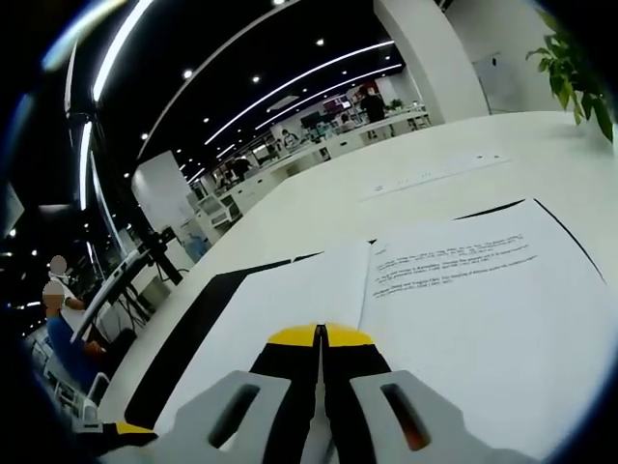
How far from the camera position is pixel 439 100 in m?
1.640

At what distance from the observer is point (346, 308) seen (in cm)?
14.3

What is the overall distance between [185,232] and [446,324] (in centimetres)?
465.3

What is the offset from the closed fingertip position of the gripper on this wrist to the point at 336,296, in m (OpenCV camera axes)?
(0.012, -0.014, 0.035)

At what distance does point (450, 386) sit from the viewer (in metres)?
0.062

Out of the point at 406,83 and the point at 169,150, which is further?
the point at 406,83

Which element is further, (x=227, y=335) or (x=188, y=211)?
(x=188, y=211)

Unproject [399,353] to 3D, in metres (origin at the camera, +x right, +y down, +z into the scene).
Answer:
(0.046, 0.064, 0.094)

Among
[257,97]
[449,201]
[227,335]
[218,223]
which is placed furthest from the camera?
[257,97]

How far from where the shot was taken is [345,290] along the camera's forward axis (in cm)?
16.1

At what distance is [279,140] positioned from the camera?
5334mm

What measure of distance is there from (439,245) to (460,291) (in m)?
0.053

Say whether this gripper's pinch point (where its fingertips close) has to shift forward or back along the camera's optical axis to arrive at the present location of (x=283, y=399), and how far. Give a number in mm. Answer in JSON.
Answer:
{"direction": "back", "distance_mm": 78}

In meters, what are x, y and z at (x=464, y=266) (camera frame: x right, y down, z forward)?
(0.105, 0.020, 0.117)

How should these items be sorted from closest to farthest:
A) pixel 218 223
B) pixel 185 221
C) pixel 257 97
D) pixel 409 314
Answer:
pixel 409 314 < pixel 218 223 < pixel 185 221 < pixel 257 97

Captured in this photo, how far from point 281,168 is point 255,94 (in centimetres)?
315.4

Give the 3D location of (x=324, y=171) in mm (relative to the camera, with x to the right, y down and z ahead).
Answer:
(28, -233, 697)

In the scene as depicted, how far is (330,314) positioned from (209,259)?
418 mm

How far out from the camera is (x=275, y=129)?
5226mm

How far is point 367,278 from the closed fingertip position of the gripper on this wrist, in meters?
0.057

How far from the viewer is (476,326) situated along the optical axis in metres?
0.079

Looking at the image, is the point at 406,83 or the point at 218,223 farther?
the point at 406,83

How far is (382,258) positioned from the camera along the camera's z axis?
0.170 metres

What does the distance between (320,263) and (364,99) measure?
172.90 inches

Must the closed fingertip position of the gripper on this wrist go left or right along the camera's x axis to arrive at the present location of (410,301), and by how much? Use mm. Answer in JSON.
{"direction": "right", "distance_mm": 58}

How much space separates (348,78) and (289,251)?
654.6 cm

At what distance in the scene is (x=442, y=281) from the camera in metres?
0.118
